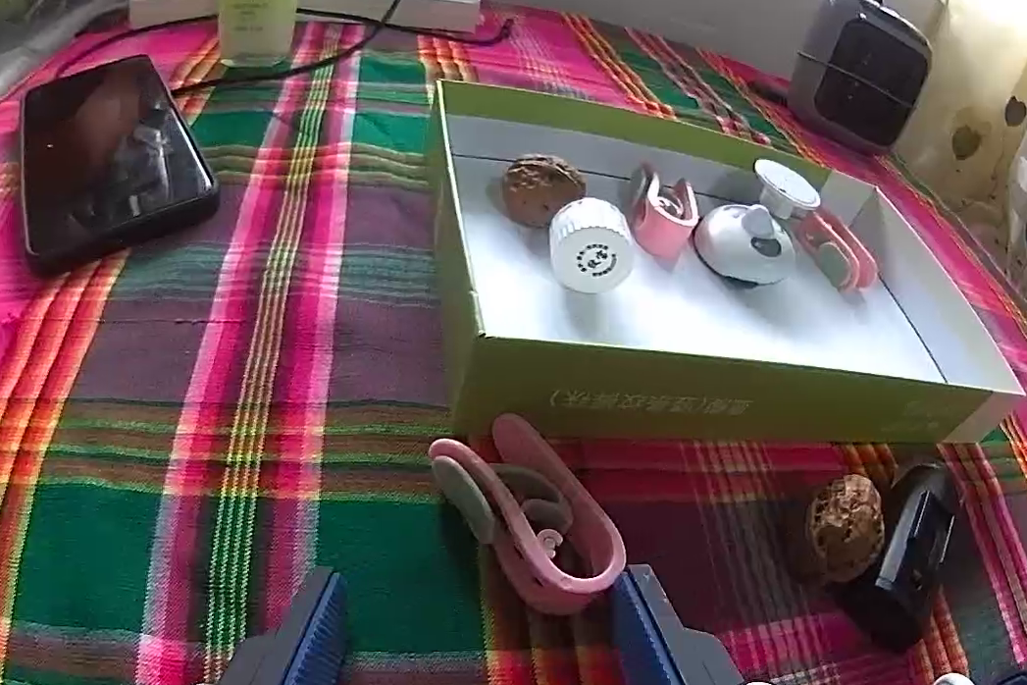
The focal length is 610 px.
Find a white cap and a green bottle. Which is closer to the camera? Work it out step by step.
White cap: at (590, 238), depth ~ 17.9 cm
Green bottle: at (252, 44), depth ~ 26.5 cm
Comparison: 17.9 < 26.5
Answer: white cap
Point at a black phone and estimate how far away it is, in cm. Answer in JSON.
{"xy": [116, 173], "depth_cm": 18.4}
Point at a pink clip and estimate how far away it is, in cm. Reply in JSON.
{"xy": [666, 217], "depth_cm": 20.8}
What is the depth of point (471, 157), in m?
0.236
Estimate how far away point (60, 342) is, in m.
0.148
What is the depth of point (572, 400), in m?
0.146
